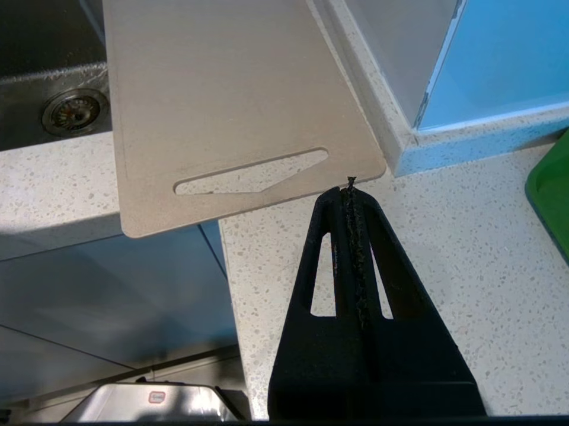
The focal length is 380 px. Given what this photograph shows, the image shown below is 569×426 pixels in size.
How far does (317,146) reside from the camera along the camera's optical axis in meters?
0.399

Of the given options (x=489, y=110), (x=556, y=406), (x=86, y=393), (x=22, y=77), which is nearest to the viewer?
(x=556, y=406)

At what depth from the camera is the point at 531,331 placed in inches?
11.89

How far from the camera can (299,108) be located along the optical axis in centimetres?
42.3

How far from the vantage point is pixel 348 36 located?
0.414 m

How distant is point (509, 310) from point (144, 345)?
77.6 cm

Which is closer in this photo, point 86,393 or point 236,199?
point 236,199

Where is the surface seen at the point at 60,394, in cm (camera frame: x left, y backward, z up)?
(65.5, -115.7, -53.3)

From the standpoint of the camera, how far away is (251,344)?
29.9 centimetres

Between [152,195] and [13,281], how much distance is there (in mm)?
223

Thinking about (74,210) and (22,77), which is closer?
(74,210)

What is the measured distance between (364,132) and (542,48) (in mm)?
172

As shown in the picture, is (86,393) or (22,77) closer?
(22,77)

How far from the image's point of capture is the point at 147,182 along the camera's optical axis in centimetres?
38.7

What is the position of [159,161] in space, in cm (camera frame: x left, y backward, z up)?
(12.7, -39.8, 5.2)

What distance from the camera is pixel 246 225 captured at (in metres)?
0.363

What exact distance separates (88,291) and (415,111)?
1.555ft

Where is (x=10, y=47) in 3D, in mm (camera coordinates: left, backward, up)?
(516, -751, 314)

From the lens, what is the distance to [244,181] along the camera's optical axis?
385 millimetres

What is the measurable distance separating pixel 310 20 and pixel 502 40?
283 mm

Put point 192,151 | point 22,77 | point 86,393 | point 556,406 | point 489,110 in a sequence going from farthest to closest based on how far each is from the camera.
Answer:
point 86,393, point 22,77, point 192,151, point 489,110, point 556,406

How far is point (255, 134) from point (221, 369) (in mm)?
1000

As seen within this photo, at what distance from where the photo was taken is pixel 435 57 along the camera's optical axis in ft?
0.920
